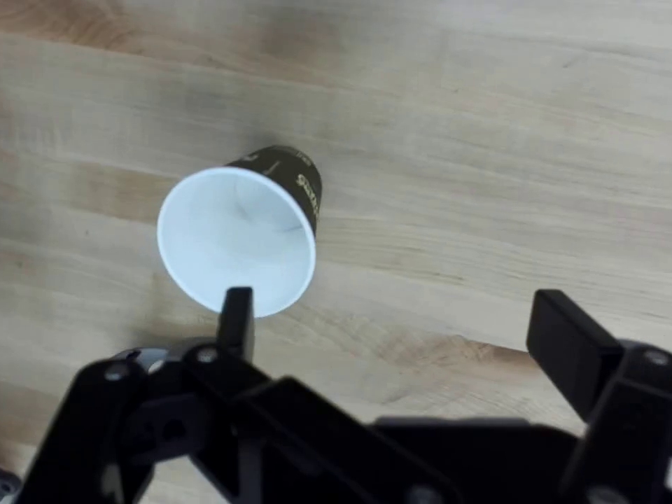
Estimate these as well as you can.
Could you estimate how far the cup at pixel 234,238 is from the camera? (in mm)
347 millimetres.
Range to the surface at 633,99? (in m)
0.317 metres.
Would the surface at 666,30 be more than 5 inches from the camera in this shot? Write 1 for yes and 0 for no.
1
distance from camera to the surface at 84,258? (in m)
0.420 metres.
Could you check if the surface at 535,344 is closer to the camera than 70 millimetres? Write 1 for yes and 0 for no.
0
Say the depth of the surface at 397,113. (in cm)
33.7 centimetres.
